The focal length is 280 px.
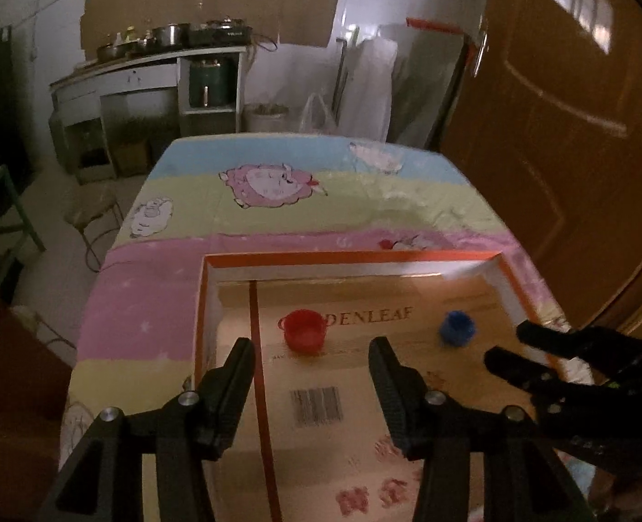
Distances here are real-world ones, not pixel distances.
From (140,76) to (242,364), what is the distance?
158.5cm

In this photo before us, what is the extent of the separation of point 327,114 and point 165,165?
958 mm

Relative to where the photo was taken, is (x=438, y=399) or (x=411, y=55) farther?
(x=411, y=55)

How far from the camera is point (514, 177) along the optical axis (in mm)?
621

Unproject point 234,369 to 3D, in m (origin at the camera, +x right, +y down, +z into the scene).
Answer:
(-0.031, 0.039, 0.092)

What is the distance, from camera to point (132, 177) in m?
1.38

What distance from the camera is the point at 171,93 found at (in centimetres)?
128.2

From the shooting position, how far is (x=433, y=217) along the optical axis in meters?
0.35

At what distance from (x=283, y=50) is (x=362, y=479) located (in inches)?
78.23

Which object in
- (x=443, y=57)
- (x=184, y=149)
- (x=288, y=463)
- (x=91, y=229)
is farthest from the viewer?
(x=91, y=229)

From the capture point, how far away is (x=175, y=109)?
1358 mm

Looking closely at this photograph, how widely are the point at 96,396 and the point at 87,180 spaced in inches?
75.35

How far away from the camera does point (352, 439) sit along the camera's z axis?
152 millimetres

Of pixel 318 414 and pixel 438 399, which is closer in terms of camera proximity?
pixel 438 399

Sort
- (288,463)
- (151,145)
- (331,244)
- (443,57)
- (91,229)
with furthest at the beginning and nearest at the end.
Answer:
(151,145), (91,229), (443,57), (331,244), (288,463)

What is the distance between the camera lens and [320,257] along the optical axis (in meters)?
0.22

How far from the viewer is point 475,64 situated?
26.78 inches

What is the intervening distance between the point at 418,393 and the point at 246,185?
311 mm

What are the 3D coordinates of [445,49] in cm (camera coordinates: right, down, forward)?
(54.9, -93.3, 87.6)

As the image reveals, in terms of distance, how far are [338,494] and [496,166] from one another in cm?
87.7

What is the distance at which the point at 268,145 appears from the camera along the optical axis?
1.376ft

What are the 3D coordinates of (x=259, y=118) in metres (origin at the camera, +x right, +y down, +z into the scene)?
(-0.350, -0.830, 1.458)

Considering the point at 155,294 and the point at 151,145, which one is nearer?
the point at 155,294
